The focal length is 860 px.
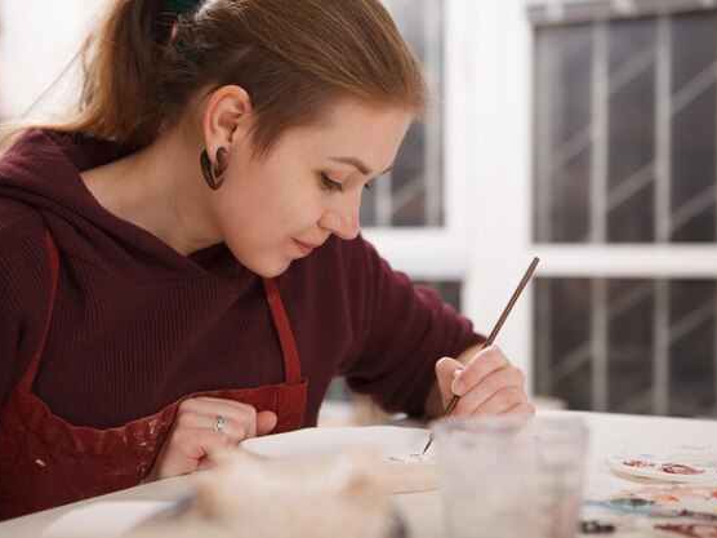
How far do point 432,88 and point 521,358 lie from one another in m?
2.00

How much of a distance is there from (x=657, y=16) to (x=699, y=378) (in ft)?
4.05

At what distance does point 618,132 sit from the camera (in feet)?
9.82

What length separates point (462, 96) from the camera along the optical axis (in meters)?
3.16

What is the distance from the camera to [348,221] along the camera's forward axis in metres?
1.10

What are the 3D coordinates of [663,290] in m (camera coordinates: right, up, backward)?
(1.05, -0.08, -2.95)

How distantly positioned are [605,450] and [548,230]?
2171 millimetres

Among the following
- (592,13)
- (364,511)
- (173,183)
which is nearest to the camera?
(364,511)

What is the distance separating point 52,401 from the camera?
3.33 feet

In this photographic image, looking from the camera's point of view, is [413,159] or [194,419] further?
[413,159]

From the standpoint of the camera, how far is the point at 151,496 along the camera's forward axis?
2.61 ft

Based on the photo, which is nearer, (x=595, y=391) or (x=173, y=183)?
(x=173, y=183)

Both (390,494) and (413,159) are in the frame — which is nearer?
(390,494)

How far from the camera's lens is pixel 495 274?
3081 mm

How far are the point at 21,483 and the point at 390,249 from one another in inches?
92.4

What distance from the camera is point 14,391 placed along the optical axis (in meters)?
0.99

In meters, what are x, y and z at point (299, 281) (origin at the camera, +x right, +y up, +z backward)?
(-0.09, -0.02, -1.30)

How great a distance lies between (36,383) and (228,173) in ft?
1.13

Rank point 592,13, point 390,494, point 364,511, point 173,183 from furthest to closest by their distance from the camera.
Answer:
point 592,13 → point 173,183 → point 390,494 → point 364,511

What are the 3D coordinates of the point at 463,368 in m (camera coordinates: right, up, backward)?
(0.13, -0.12, -1.06)

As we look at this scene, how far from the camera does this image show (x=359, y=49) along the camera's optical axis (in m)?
1.07

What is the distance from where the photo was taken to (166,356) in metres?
1.09

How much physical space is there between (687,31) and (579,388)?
4.19 ft
